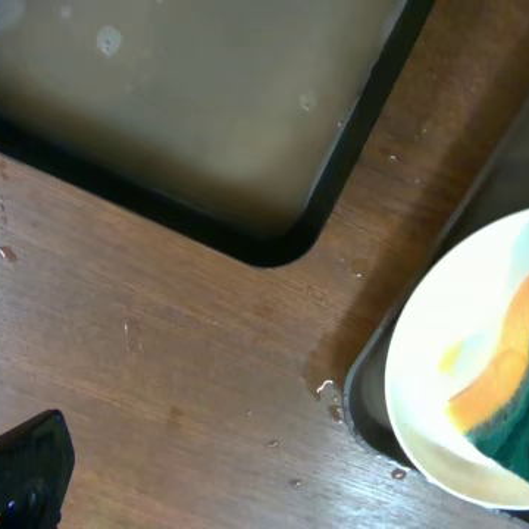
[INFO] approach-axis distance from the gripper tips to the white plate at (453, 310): 16.4 cm
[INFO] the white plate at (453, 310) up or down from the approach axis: down
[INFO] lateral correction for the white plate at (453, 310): right
